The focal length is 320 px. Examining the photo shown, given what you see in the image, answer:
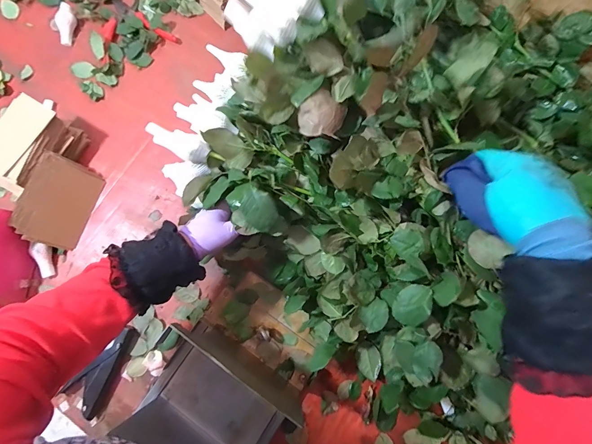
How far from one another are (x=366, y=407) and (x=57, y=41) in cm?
94.5

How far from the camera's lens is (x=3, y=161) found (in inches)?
22.76

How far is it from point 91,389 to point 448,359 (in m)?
0.557

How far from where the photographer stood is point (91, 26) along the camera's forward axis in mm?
701

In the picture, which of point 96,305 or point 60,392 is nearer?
point 96,305

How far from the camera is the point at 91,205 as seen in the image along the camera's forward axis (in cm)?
61.7

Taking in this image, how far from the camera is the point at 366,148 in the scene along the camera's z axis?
38.4 centimetres

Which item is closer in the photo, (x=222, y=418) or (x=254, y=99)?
(x=254, y=99)

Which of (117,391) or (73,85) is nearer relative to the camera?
(117,391)

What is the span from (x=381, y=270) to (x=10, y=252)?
0.623 meters

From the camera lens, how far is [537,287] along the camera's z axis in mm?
251

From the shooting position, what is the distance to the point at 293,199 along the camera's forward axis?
434 millimetres

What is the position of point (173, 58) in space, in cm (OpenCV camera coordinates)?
(-26.4, -35.2, 69.8)

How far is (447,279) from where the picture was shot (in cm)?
36.4

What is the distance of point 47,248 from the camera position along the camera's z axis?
0.587 metres

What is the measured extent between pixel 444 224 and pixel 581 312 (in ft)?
0.534

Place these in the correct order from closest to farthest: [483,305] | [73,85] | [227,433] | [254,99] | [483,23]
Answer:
[483,305] → [254,99] → [483,23] → [227,433] → [73,85]

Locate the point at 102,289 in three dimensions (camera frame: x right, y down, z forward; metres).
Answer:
(-0.221, 0.077, 0.371)

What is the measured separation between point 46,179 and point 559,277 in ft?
2.362

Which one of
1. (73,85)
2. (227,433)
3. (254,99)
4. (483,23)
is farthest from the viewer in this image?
(73,85)

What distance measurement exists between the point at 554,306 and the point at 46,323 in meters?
0.464

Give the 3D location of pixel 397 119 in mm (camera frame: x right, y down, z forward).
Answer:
(115, -116, 367)

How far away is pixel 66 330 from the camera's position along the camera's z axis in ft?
1.140
